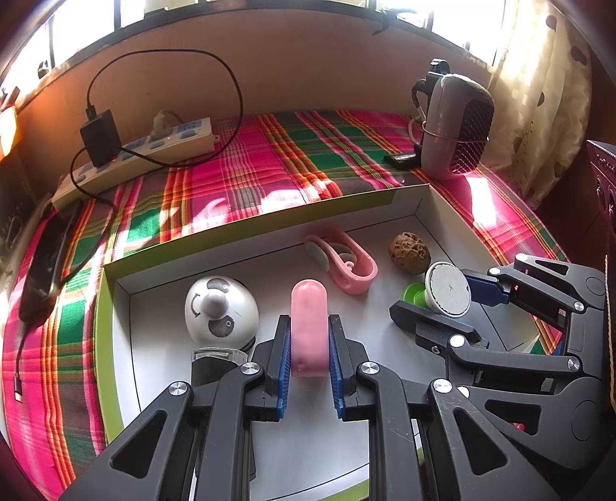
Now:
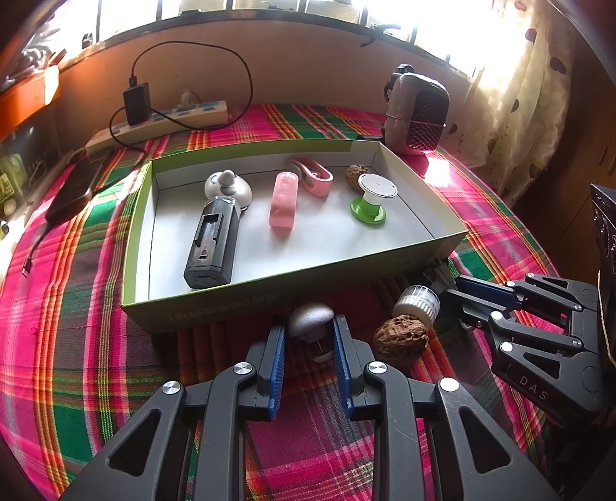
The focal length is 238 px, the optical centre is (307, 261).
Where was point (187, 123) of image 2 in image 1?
[162, 158]
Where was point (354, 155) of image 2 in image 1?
[396, 206]
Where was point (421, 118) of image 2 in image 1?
[468, 137]
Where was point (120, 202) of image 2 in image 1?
[89, 309]
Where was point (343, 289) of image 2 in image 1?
hidden
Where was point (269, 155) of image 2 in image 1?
[276, 232]
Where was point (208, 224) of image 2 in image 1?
hidden
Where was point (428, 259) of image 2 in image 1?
hidden
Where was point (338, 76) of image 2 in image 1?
[348, 73]
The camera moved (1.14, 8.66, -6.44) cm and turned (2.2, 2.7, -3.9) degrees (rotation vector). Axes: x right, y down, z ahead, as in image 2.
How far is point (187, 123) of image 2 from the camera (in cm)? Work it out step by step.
Match in image 1: (162, 158)
Lens distortion: too large to triangulate
Depth by eye: about 28.4 cm
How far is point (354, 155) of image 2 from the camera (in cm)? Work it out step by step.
Match in image 1: (396, 206)
Lens distortion: too large to triangulate
Depth by eye: about 24.2 cm
